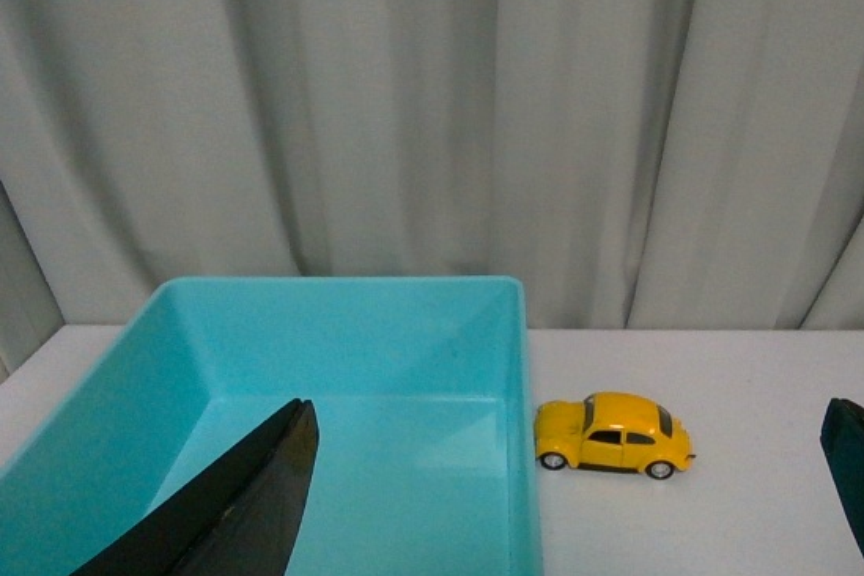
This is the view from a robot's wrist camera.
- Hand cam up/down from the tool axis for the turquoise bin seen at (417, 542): down
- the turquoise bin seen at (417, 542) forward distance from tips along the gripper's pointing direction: 6 inches
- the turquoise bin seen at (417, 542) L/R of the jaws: left
